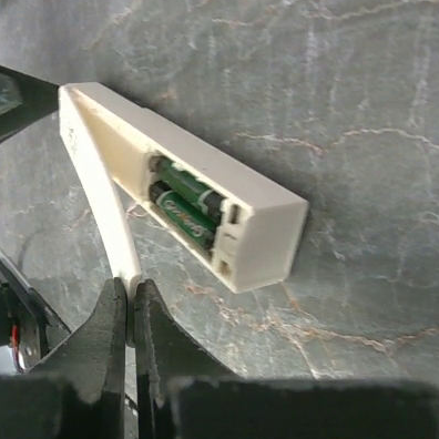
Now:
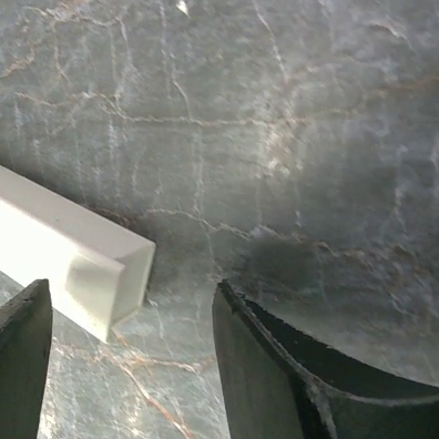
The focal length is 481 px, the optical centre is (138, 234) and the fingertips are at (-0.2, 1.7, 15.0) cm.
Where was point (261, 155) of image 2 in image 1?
out of view
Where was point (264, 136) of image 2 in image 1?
out of view
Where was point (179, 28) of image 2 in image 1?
out of view
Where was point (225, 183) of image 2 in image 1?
out of view
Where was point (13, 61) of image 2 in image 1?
out of view
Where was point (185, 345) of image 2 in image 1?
[376, 313]
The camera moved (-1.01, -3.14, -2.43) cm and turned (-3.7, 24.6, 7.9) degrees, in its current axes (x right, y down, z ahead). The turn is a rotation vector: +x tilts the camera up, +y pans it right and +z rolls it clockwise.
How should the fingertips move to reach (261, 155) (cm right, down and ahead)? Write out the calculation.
In image 1: out of view, so can't triangulate
Depth ~ 13.3 cm
Right of the camera = (x - centre x) * depth / focal length = (261 - 138) * 13.3 / 481 = 3.4 cm
Down from the camera = (y - centre y) * depth / focal length = (155 - 234) * 13.3 / 481 = -2.2 cm
Offset = (right, down, depth) - fingertips = (3.4, -2.2, 13.3) - (-0.2, 1.7, 15.0) = (3.6, -3.9, -1.7) cm
Between the fingers? no
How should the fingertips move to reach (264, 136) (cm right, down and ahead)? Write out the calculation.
In image 1: out of view, so can't triangulate
Depth ~ 13.1 cm
Right of the camera = (x - centre x) * depth / focal length = (264 - 138) * 13.1 / 481 = 3.4 cm
Down from the camera = (y - centre y) * depth / focal length = (136 - 234) * 13.1 / 481 = -2.7 cm
Offset = (right, down, depth) - fingertips = (3.4, -2.7, 13.1) - (-0.2, 1.7, 15.0) = (3.6, -4.4, -1.9) cm
Between the fingers? no
